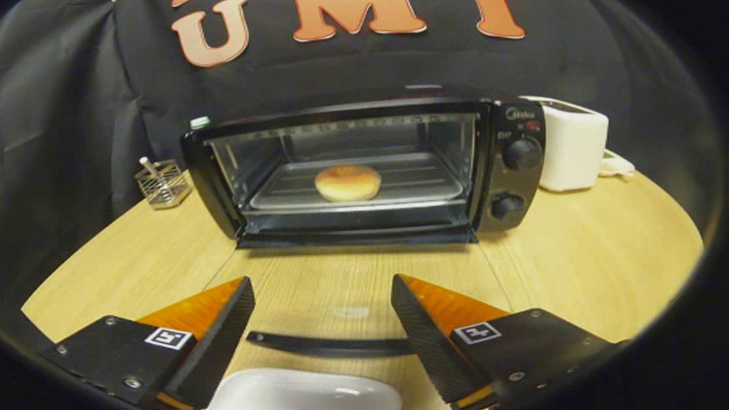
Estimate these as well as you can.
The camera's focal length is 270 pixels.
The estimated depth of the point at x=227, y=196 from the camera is 28.3 centimeters.
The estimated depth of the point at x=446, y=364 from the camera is 7.4 centimeters.
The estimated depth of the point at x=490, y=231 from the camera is 27.4 centimeters.
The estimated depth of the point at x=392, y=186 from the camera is 31.7 centimeters.
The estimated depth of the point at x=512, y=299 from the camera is 21.5 centimeters.
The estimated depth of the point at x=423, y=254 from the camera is 29.2 centimeters.
